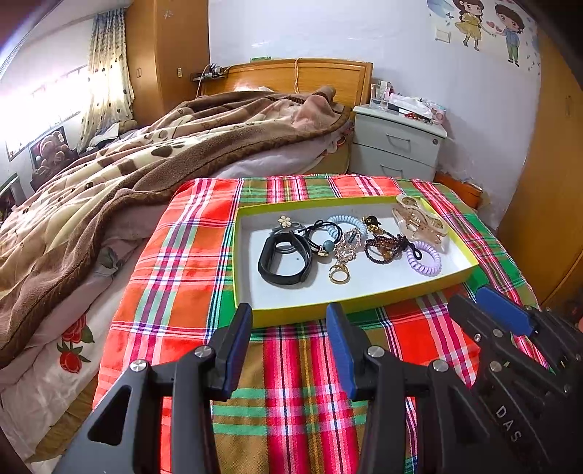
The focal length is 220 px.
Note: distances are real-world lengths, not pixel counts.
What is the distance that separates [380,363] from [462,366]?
0.174 metres

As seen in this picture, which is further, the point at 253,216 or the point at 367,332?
the point at 253,216

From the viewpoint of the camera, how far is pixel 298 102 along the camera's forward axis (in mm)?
934

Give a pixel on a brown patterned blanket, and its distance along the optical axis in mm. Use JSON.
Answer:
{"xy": [109, 175], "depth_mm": 564}

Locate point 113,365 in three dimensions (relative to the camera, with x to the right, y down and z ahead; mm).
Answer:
(-169, 111, 145)

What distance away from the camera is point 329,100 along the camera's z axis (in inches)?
32.39

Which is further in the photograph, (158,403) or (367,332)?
(367,332)

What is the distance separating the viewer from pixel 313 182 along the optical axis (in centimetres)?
38.1

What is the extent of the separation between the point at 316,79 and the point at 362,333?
57.55 inches

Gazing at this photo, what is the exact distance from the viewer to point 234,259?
224 mm

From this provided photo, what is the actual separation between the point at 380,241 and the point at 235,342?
0.227 m

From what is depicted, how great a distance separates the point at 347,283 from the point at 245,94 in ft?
4.472

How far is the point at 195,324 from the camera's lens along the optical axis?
0.621ft

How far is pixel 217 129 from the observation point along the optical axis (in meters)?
0.828

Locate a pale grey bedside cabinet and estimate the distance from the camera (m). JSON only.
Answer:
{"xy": [397, 146], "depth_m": 0.770}

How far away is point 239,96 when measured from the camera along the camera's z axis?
111.2 centimetres

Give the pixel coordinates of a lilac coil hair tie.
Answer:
[425,259]

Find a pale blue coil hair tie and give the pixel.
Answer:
(348, 220)

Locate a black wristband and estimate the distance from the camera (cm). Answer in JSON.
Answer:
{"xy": [284, 261], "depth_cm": 24.9}

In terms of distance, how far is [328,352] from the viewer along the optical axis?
0.175m

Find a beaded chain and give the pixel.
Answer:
[340, 274]

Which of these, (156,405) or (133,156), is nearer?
(156,405)

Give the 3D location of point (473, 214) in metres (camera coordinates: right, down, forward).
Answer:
(0.363, -0.070, 0.324)
